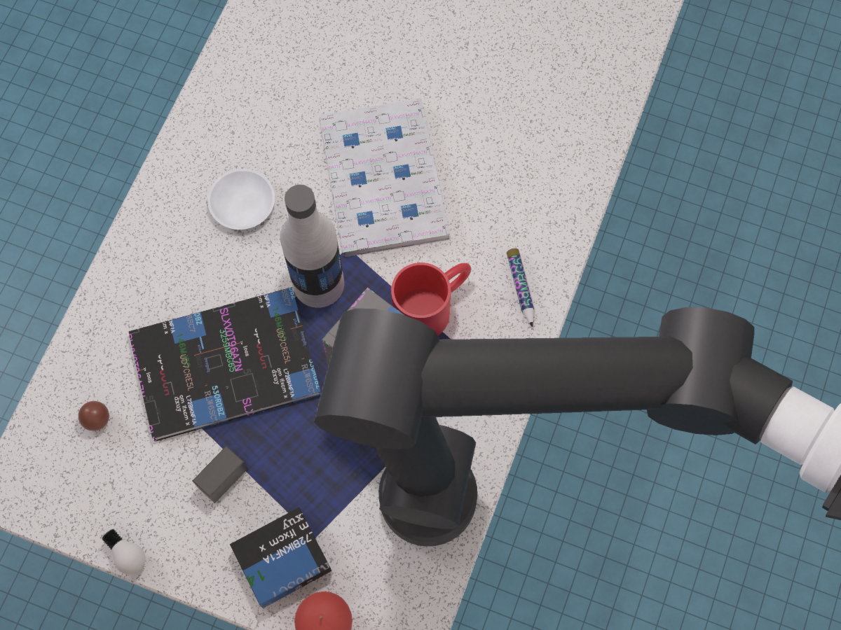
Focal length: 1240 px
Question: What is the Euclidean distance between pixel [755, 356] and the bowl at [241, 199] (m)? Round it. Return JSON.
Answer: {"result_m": 1.1}

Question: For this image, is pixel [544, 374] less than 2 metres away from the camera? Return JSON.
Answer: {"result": true}

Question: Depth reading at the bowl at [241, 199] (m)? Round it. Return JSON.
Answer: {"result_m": 1.5}

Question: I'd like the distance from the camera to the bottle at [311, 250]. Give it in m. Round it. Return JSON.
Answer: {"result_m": 1.3}

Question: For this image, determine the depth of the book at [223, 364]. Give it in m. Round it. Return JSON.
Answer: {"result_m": 1.4}

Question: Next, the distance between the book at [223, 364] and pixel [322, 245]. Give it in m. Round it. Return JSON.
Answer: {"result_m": 0.2}

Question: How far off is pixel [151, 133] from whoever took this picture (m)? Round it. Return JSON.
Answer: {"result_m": 2.4}

